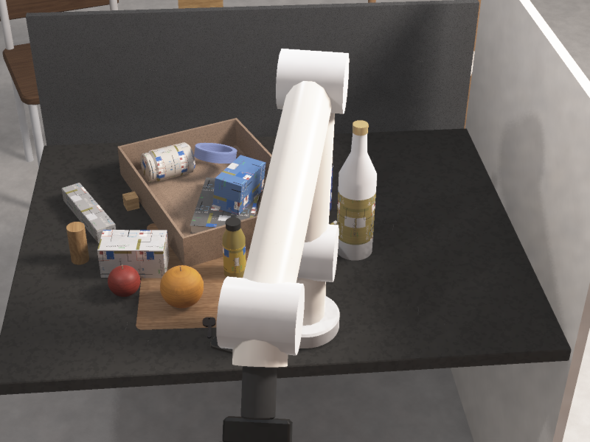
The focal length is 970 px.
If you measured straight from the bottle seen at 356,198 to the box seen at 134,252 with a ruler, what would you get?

0.45 m

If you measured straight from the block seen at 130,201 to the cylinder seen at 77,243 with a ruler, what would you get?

0.21 m

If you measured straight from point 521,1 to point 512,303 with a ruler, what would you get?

0.62 m

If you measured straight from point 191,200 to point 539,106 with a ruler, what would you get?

0.78 m

